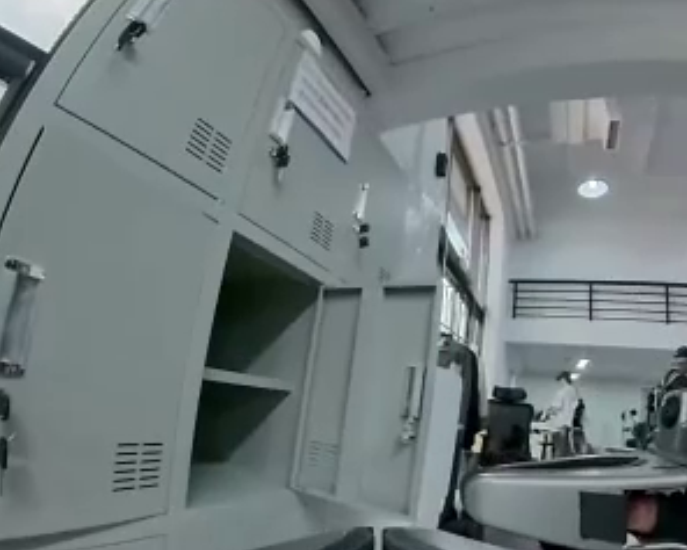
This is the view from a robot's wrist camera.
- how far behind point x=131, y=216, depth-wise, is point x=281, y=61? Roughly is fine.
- ~0.25 metres
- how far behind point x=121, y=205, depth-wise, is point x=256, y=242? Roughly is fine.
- ~0.19 metres
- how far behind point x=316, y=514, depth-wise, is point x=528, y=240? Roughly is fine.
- ~5.84 metres
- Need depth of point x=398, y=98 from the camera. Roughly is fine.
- ~1.81 metres
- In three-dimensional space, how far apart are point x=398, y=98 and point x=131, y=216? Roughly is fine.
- ~1.73 metres
